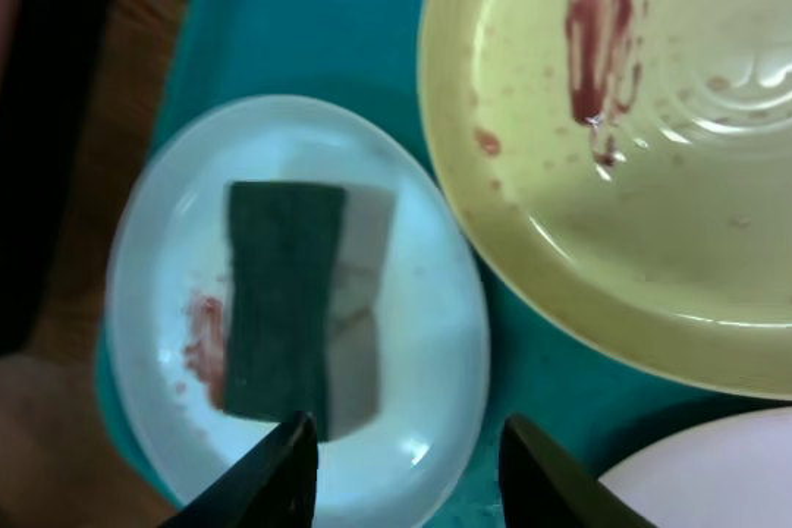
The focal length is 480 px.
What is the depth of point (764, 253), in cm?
13.8
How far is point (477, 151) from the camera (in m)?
0.165
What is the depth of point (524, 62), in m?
0.156
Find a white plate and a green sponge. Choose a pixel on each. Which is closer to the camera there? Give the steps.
White plate: pixel (269, 138), depth ≈ 20.4 cm
Green sponge: pixel (285, 214), depth ≈ 17.1 cm
Depths: 17.1 < 20.4
Closer: green sponge
